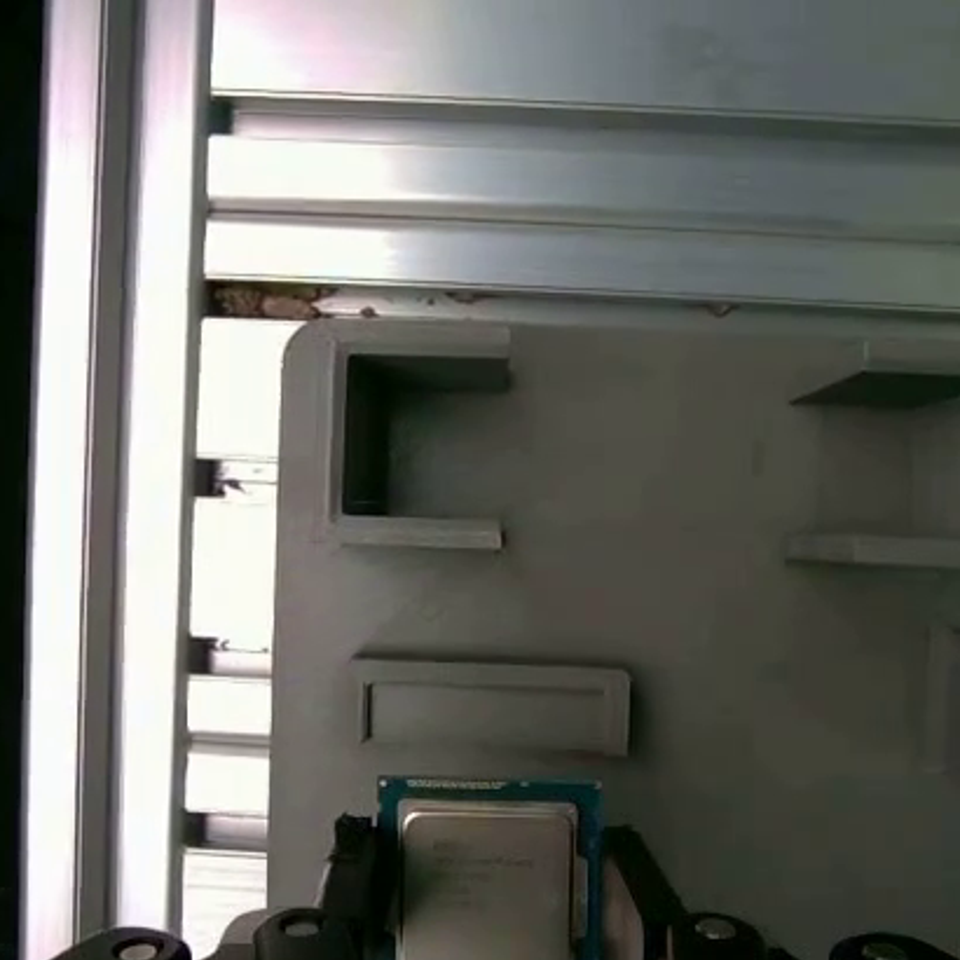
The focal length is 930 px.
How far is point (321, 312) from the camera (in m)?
0.21
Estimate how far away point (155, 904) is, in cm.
21.1
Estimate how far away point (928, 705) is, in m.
0.20
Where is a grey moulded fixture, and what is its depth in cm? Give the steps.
Location: (378, 368)
Edges: (390, 547), (400, 324)
Size in the image = √((400 - 390)² + (547 - 324)²) = 223 px
True size ≈ 3.8 cm
Distance = focal length · true size / size in the image = 930 · 3.8 / 223 = 15.8 cm
